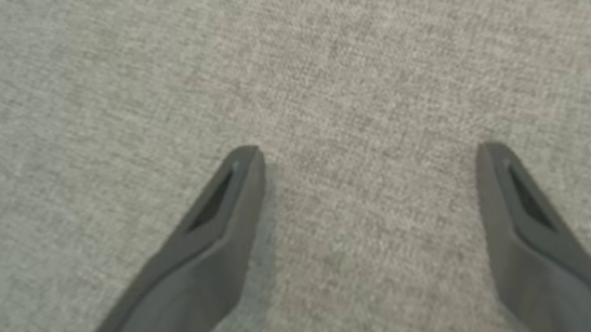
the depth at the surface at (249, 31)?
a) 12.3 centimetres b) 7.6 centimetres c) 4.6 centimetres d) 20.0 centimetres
a
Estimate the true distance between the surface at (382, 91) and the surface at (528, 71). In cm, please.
2.9 centimetres
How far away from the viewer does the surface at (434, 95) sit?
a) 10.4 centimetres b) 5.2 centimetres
a
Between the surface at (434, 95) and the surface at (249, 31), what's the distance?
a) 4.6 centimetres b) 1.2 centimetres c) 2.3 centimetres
a
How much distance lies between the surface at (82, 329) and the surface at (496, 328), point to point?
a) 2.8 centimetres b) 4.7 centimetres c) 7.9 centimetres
c
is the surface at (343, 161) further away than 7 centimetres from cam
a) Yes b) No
a
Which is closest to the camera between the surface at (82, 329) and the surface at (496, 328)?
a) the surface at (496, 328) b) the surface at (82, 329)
a
